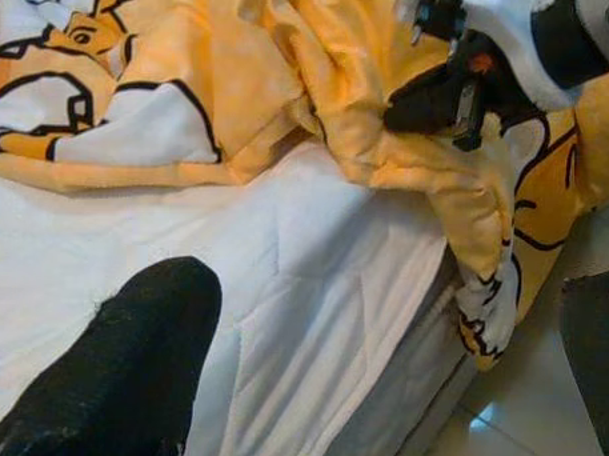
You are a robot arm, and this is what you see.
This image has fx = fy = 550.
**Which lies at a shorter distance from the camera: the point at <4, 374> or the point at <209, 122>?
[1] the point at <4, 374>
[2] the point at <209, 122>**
[1] the point at <4, 374>

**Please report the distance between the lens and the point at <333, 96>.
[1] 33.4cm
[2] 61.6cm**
[1] 33.4cm

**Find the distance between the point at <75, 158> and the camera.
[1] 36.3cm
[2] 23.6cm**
[1] 36.3cm

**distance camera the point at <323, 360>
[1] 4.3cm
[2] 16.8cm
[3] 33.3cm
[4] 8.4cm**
[3] 33.3cm

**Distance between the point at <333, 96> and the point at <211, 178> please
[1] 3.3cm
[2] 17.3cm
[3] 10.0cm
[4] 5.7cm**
[3] 10.0cm

